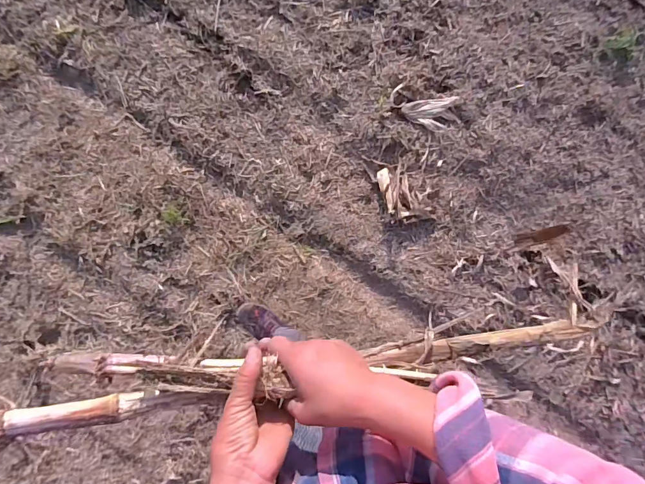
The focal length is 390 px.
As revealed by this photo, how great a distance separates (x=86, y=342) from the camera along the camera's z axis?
1143mm

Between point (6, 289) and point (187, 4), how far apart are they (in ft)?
3.225

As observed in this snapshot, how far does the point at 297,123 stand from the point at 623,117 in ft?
3.183

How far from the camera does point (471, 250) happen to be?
118.4 cm

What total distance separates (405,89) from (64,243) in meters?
1.108

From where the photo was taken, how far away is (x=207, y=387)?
388 mm

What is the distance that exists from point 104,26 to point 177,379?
1.221 metres

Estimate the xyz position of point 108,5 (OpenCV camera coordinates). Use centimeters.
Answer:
(-63.2, -70.3, 117.2)

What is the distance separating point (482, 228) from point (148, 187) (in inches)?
40.19

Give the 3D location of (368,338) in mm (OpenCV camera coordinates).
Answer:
(138, 285, 1165)

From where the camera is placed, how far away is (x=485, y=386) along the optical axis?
3.765 ft

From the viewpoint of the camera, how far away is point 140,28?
118.7cm

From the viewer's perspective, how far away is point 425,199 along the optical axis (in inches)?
46.28

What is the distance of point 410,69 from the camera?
1183mm

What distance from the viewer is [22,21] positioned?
1.142m

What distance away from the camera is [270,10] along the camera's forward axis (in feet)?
3.916

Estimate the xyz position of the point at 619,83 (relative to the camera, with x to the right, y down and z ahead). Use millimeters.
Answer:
(870, -466, 1115)

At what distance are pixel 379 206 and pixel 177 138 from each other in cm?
64.9
